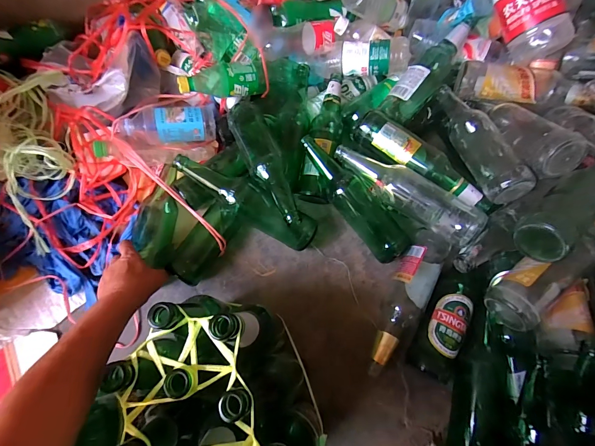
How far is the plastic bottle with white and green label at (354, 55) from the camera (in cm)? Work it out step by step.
Edges: (298, 61), (410, 53)
True size ≈ 22.3 cm
Size in the image = √((410 - 298)² + (61 - 53)²) = 112 px
Focal length ≈ 310 px
Depth = focal length × true size / size in the image = 310 × 22.3 / 112 = 61.7 cm
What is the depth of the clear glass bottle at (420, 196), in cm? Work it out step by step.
Edges: (335, 150), (479, 235)
True size ≈ 28.9 cm
Size in the image = √((479 - 335)² + (235 - 150)²) = 167 px
Depth = focal length × true size / size in the image = 310 × 28.9 / 167 = 53.6 cm
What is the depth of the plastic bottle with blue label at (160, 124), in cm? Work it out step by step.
Edges: (116, 128), (215, 123)
True size ≈ 19.3 cm
Size in the image = √((215 - 116)² + (128 - 123)²) = 99 px
Depth = focal length × true size / size in the image = 310 × 19.3 / 99 = 60.4 cm
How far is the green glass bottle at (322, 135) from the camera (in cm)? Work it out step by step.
Edges: (335, 78), (311, 203)
True size ≈ 25.2 cm
Size in the image = √((335 - 311)² + (203 - 78)²) = 127 px
Depth = focal length × true size / size in the image = 310 × 25.2 / 127 = 61.5 cm
